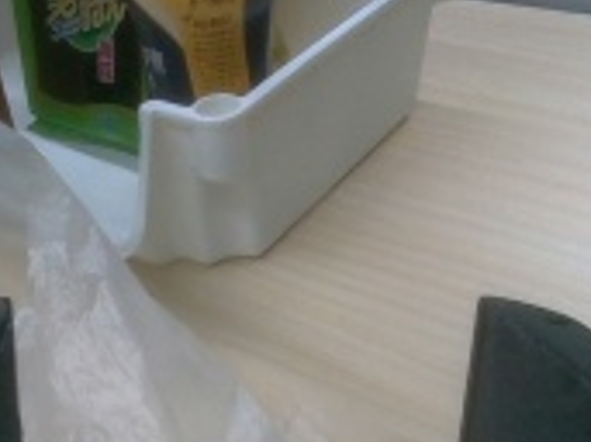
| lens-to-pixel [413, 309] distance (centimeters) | 29.2 |
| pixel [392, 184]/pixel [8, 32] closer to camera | pixel [392, 184] |
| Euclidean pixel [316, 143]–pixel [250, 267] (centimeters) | 5.7 |
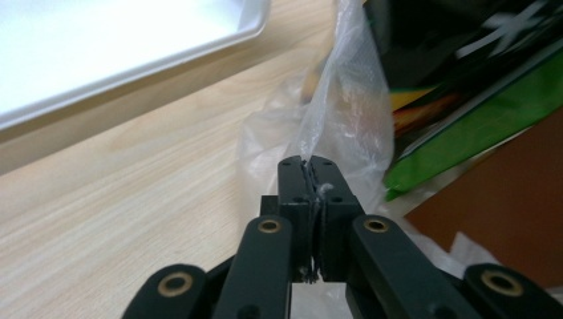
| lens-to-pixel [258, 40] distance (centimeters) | 23.8 |
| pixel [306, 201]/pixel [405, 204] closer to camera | pixel [306, 201] |
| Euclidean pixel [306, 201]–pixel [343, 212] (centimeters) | 1.0 |
